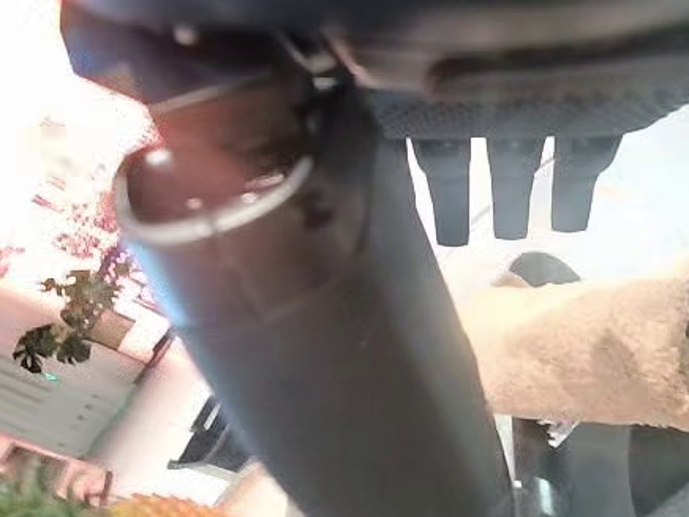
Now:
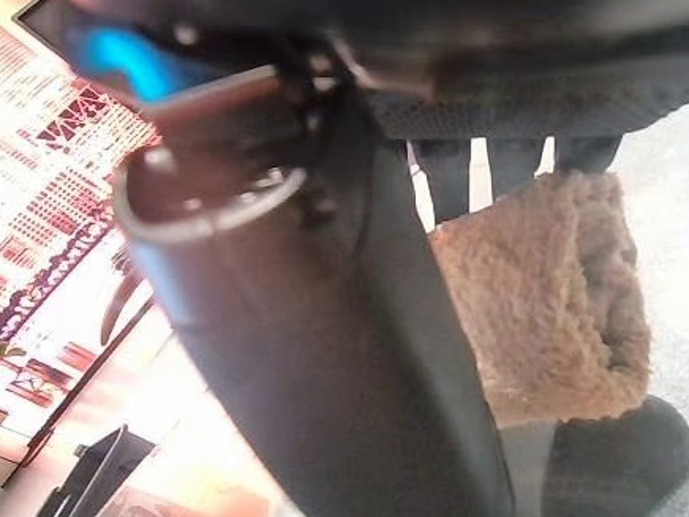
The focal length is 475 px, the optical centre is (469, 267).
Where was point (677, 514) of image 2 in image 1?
out of view
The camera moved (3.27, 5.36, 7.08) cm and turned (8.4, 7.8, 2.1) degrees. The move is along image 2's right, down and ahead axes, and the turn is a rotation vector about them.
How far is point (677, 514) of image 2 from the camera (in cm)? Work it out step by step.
Same point in image 1: out of view, so can't triangulate
Estimated depth ≈ 42.1 cm
